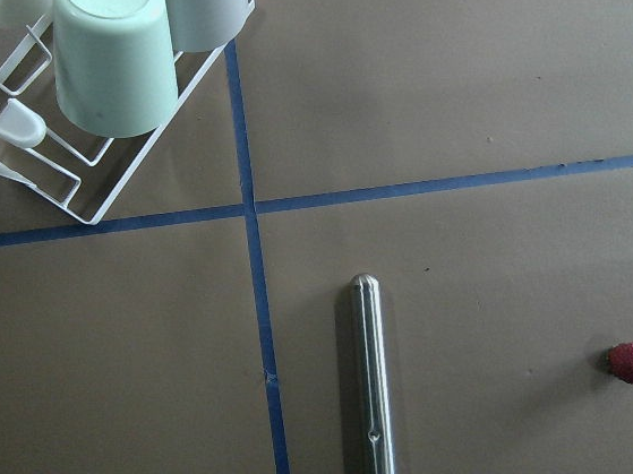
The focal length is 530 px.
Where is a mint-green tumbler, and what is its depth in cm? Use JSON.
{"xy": [117, 89], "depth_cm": 30.0}
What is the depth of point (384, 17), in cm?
44.7
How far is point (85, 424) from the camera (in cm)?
39.6
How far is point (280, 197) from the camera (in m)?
0.42
